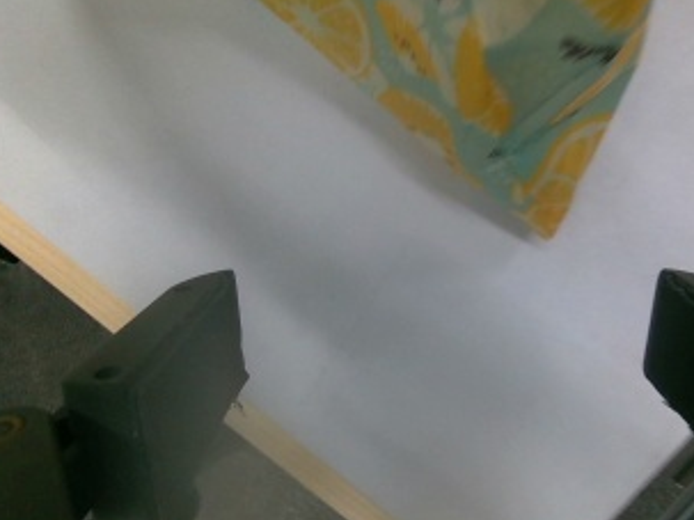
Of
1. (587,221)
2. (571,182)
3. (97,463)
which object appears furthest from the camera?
(587,221)

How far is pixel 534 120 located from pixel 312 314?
113mm

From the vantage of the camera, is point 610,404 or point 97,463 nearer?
point 97,463

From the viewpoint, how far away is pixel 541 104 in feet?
0.397

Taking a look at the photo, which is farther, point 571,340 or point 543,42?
point 571,340

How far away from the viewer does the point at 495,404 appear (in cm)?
19.3

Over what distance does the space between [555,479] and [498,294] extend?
80mm

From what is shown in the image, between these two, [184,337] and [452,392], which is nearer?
[184,337]

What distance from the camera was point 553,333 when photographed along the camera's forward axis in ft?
0.611

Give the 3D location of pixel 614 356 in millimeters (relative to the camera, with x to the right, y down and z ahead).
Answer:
(105, 38, 184)

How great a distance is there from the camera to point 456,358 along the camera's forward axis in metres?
0.193

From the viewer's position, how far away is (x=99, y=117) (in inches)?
7.99

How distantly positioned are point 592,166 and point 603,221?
0.070 feet

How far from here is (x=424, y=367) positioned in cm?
19.5

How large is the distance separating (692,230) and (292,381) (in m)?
0.167

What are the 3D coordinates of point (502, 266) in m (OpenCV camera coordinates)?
(0.060, 0.003, 0.187)

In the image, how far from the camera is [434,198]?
0.188m

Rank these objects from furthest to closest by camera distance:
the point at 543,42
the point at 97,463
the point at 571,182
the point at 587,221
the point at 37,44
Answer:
the point at 37,44 > the point at 587,221 > the point at 571,182 > the point at 543,42 > the point at 97,463

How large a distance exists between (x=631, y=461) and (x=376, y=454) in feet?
0.337

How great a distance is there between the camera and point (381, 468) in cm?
20.3

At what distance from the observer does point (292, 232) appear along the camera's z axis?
0.197 meters

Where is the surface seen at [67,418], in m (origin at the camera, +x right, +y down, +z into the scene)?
(-0.035, 0.020, 0.067)

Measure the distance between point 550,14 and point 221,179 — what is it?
0.437 ft
